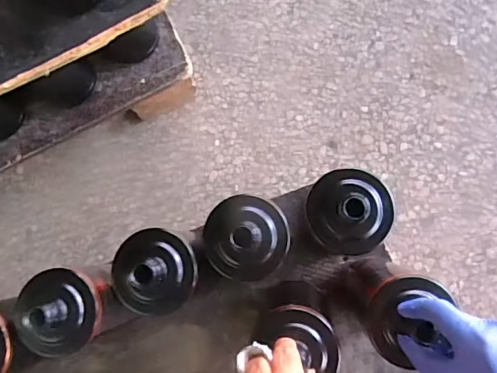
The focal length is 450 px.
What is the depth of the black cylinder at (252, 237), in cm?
40.1
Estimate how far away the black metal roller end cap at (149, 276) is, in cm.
40.1
